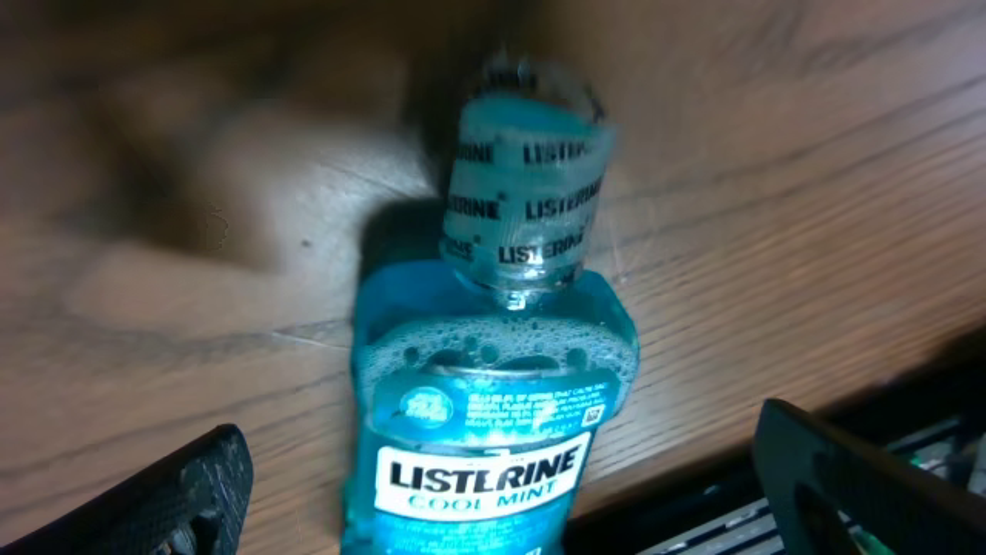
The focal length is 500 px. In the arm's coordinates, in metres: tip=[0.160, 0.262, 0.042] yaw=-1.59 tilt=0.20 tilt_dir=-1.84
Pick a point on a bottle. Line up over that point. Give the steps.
Bottle: pixel (498, 347)
Where the gripper would land: (476, 410)
Gap right in the image ≈ 0.005 m
Gap up in the image ≈ 0.014 m
Image right, in the arm's axes = (cos(yaw), sin(yaw)) = (cos(-1.59), sin(-1.59)) = (-0.019, -1.000)
Image up, in the arm's axes = (-sin(yaw), cos(yaw)) = (1.000, -0.019)
Move = gap right × image right + gap up × image up = 0.005 × (-0.019, -1.000) + 0.014 × (1.000, -0.019) = (0.014, -0.005) m
Target = tip + move = (0.160, 0.262) + (0.014, -0.005) = (0.174, 0.257) m
Distance to move = √(0.014² + (-0.005)²) = 0.015 m
Lined up before moving (within 0.02 m)? 0.015 < 0.02, so yes
